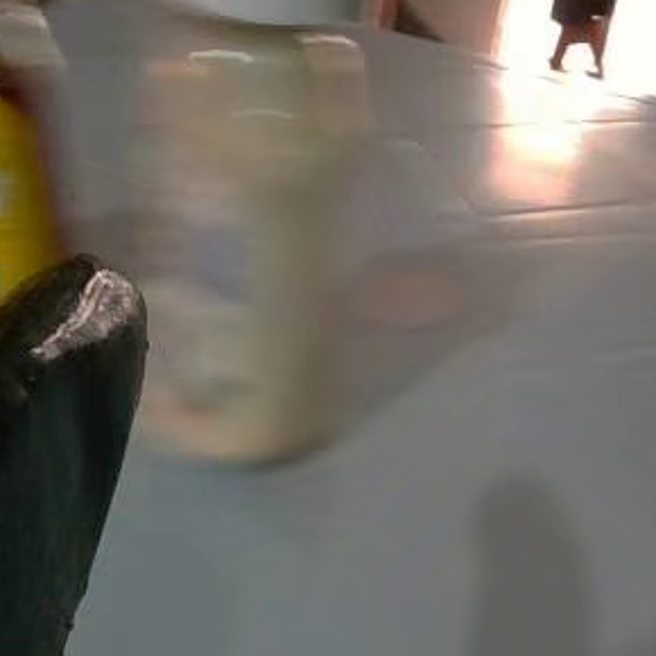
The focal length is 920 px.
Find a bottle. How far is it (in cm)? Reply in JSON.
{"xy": [261, 105], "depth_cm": 20.8}
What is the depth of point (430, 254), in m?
0.396
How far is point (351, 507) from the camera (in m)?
0.249
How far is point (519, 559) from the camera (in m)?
0.238
